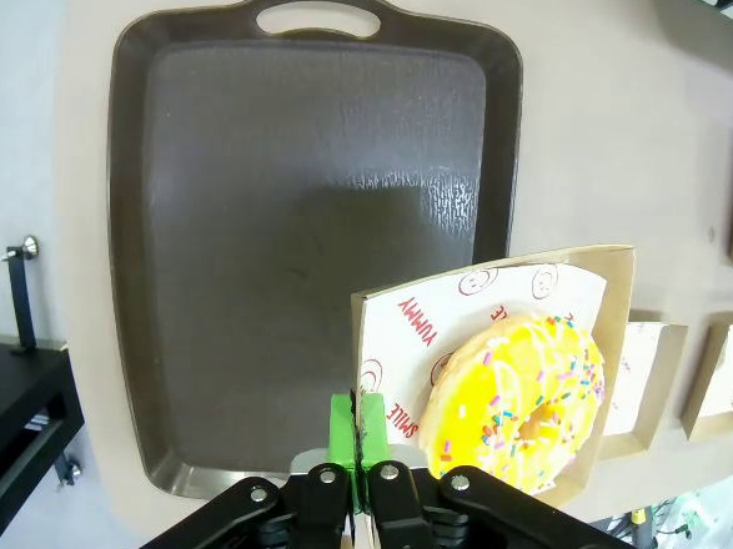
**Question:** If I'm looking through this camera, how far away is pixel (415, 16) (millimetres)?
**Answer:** 270 mm.

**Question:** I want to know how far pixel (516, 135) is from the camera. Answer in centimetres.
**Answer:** 29.3 cm.

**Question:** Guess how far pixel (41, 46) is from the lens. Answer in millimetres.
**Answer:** 940 mm.

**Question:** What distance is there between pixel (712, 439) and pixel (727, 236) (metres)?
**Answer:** 0.278 m.

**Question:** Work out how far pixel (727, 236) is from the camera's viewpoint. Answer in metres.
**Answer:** 0.366 m.

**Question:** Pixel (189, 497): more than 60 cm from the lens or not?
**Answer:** No.

